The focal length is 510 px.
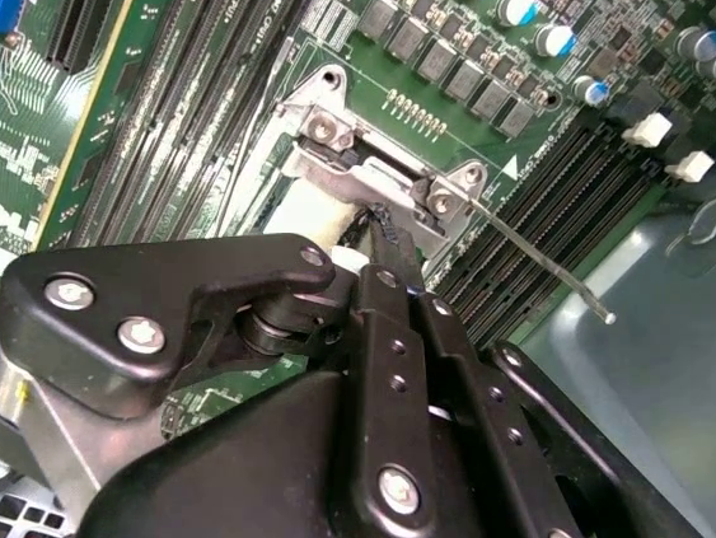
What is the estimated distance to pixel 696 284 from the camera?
0.525 ft

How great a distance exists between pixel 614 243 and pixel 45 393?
0.185 m

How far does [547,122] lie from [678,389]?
90 millimetres

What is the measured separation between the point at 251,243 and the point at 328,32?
0.247 feet

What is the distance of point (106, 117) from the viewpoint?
0.448 ft

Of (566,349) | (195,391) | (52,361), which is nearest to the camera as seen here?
(52,361)

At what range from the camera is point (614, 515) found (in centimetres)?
9.3

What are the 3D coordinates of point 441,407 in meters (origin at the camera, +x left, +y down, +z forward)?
(-0.017, 0.028, 0.102)

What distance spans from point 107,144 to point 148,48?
31mm

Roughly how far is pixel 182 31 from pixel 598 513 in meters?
0.158

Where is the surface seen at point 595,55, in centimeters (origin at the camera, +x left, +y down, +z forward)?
(-7.2, -6.5, 15.5)

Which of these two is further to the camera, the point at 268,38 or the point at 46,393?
the point at 268,38

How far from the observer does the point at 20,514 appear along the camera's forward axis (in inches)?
9.49

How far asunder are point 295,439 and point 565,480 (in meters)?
0.067

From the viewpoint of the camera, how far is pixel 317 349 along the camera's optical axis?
118mm

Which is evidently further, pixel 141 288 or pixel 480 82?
pixel 480 82

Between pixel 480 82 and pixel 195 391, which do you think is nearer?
pixel 480 82

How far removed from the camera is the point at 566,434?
10.8cm

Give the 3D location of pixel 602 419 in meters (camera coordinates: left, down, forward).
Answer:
(-0.079, 0.048, 0.162)

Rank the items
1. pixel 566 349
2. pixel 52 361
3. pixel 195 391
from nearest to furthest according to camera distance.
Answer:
pixel 52 361 < pixel 566 349 < pixel 195 391

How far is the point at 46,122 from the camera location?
6.06 inches

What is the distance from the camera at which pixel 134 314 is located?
7.3 cm

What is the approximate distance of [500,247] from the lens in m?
0.185
